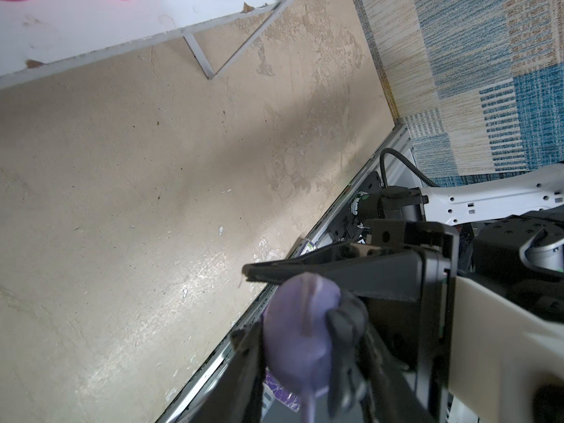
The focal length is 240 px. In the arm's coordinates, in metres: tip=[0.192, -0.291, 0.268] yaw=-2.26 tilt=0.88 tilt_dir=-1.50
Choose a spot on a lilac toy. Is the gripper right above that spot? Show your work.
Lilac toy: pixel (296, 334)
Where the gripper would land: (165, 262)
Offset right in the image: about -0.015 m (as if seen from straight overhead; perspective puts the point's pixel right of the landing spot)
Offset up in the image: about 0.009 m (as if seen from straight overhead; perspective puts the point's pixel below the landing spot)
Image right, in the arm's axes = (cos(yaw), sin(yaw)) = (cos(-2.26), sin(-2.26)) = (-0.636, -0.772)
Image up, in the arm's axes = (-sin(yaw), cos(yaw)) = (0.772, -0.636)
Move = offset right * image right + offset up * image up = -0.015 * (-0.636, -0.772) + 0.009 * (0.772, -0.636) = (0.016, 0.006) m
Goal = tip + move = (0.192, -0.291) + (0.016, 0.006) = (0.208, -0.285) m
Distance to move = sqrt(0.016^2 + 0.006^2) = 0.017 m
Lined up (within 0.02 m)? 0.017 < 0.02, so yes
